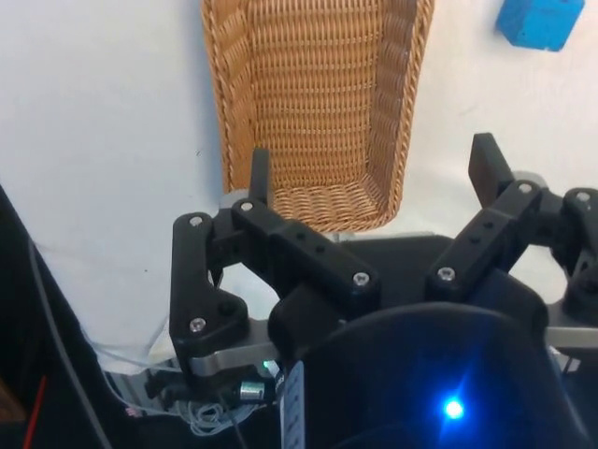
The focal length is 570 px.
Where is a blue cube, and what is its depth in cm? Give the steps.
Location: (533, 23)
Edge pixels: (496, 25), (573, 25)
Size in the image = 573 - 496 = 77 px
Physical size ≈ 7.0 cm
Depth = focal length × physical size / size in the image = 570 × 7.0 / 77 = 51.8 cm
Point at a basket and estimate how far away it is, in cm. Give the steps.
Location: (314, 77)
Edge pixels: (218, 115), (411, 115)
Size in the image = 411 - 218 = 193 px
Physical size ≈ 18.5 cm
Depth = focal length × physical size / size in the image = 570 × 18.5 / 193 = 54.6 cm
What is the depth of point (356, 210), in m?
0.66
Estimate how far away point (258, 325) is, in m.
0.15
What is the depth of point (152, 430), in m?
1.05
